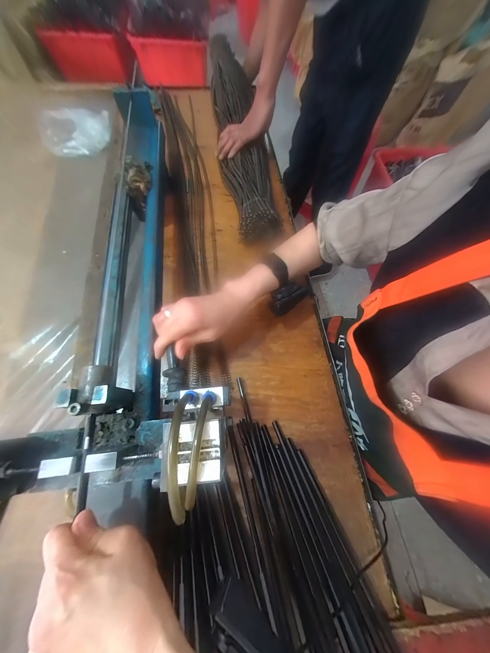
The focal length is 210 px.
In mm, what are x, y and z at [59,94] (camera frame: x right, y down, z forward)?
(-562, -705, 632)

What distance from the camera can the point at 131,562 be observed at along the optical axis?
16.8 cm

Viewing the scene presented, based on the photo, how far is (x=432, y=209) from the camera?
0.568 ft

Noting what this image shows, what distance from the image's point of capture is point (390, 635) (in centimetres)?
25.3

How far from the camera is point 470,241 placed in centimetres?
15.6

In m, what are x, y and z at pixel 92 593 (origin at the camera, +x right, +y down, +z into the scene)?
(-0.111, 0.194, 0.151)

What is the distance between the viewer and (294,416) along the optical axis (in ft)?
1.16

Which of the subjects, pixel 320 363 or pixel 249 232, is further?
pixel 249 232

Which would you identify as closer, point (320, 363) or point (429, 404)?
point (429, 404)

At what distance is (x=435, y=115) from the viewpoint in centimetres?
117.1

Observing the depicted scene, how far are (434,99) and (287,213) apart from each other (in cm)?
136.2

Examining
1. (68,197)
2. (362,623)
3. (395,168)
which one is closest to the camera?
(362,623)

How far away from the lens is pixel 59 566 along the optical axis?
0.16 meters

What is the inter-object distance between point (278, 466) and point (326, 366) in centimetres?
18.3

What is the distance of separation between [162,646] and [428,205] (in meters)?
0.38

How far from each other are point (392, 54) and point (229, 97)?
0.41 m

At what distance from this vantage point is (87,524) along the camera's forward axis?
185mm

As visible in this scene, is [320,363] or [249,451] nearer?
[249,451]

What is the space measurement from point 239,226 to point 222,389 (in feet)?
1.13

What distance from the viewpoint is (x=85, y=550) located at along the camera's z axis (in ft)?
0.56

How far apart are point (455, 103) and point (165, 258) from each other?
1.83m

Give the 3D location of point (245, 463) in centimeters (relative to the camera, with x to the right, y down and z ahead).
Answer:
(0.1, 21.4, 32.5)

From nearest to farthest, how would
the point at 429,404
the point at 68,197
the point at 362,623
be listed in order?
the point at 429,404 → the point at 362,623 → the point at 68,197
